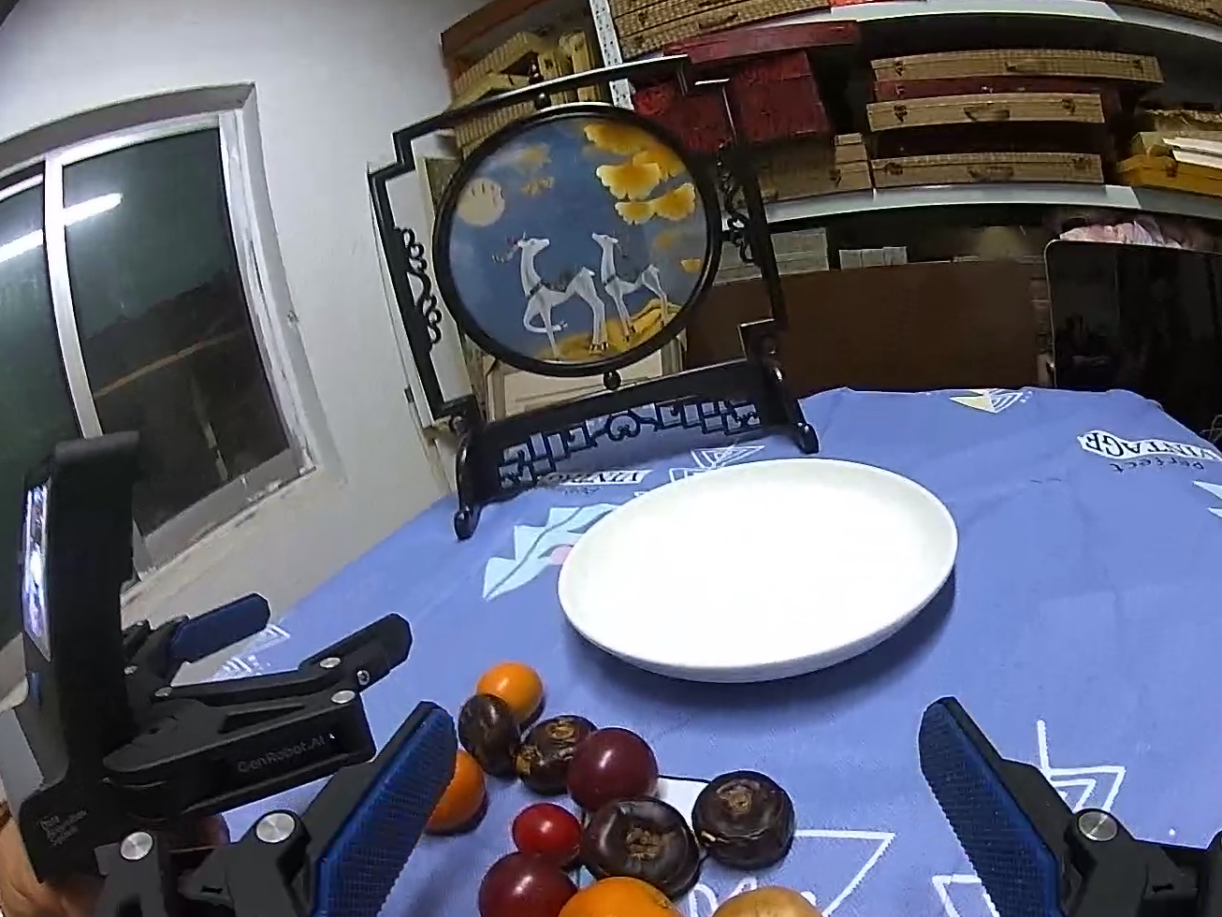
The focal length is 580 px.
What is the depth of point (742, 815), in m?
0.202
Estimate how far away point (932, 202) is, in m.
0.998
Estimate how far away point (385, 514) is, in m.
1.417
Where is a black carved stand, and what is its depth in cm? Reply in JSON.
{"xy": [735, 397], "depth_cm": 63.2}
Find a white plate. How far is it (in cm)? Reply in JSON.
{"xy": [751, 570], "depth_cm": 38.7}
